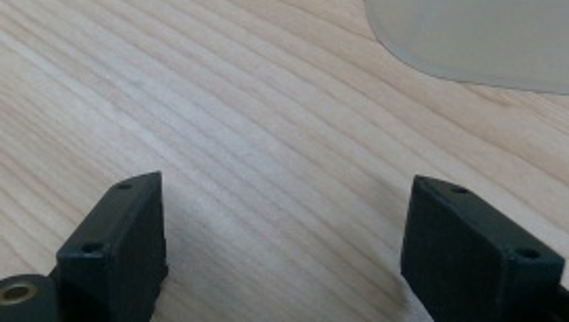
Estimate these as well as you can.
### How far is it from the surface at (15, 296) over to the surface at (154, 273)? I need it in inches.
My estimate is 1.1 in.

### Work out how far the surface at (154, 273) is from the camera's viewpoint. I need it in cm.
It's about 8.6 cm away.

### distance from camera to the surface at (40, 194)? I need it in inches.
Approximately 4.2 in.

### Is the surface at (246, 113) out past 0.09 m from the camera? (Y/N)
Y

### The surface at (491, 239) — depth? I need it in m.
It's about 0.071 m away.

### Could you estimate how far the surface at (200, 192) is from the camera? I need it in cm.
Close to 11.5 cm.

